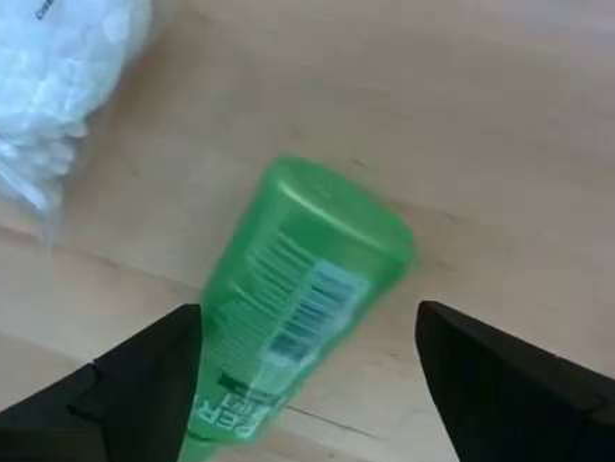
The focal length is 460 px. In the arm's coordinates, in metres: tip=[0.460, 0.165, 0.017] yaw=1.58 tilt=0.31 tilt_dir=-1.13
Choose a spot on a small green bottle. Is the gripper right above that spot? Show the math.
Small green bottle: pixel (320, 250)
Spot straight below the gripper: (320, 328)
Error right in the picture ≈ 0.000 m
Error up in the picture ≈ 0.025 m
Picture right, in the arm's axes = (cos(yaw), sin(yaw)) = (cos(1.58), sin(1.58)) = (-0.009, 1.000)
Picture up, in the arm's axes = (-sin(yaw), cos(yaw)) = (-1.000, -0.009)
Move = error right × picture right + error up × picture up = 0.000 × (-0.009, 1.000) + 0.025 × (-1.000, -0.009) = (-0.025, 0.000) m
Target = tip + move = (0.460, 0.165) + (-0.025, 0.000) = (0.435, 0.165) m
Distance to move = √((-0.025)² + 0.000²) = 0.025 m
Lined up (within 0.02 m)? 0.025 ≥ 0.02, so no
